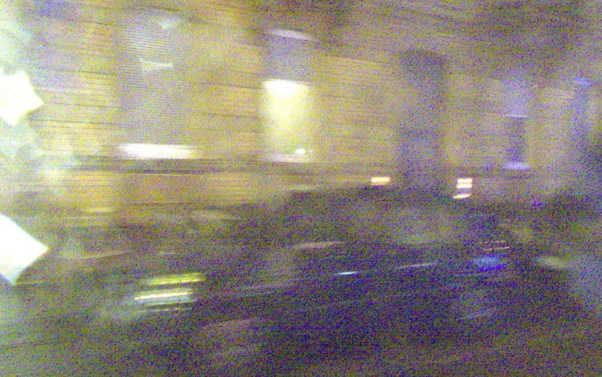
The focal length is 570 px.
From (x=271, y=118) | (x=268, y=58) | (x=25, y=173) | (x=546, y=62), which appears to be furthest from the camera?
(x=546, y=62)

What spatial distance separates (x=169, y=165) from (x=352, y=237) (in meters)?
4.46

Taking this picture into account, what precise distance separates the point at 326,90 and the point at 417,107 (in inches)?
114

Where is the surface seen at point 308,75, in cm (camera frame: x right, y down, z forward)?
(14, -190, 999)

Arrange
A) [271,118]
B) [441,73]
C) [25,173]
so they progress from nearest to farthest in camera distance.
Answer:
1. [25,173]
2. [271,118]
3. [441,73]

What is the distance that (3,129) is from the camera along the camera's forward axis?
751cm

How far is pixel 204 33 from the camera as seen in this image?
29.0ft

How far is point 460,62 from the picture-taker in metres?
11.4

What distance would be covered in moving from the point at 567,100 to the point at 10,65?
11703mm

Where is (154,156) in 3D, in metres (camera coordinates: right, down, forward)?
(-2.15, -0.45, 8.52)

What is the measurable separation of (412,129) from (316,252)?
7.21 m

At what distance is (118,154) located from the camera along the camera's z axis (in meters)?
8.24

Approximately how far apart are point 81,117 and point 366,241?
500cm

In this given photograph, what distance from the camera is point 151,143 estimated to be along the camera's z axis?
344 inches

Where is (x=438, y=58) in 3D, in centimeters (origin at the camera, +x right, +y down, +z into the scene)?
(276, -252, 1137)

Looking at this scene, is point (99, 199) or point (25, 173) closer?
point (25, 173)

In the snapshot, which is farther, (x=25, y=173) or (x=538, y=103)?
(x=538, y=103)

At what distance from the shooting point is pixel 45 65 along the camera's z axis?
18.9 feet

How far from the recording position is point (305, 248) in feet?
14.8

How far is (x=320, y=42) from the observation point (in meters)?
9.86

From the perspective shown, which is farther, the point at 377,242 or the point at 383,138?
the point at 383,138

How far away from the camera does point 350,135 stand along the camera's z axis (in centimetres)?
1021

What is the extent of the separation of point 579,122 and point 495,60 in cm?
362
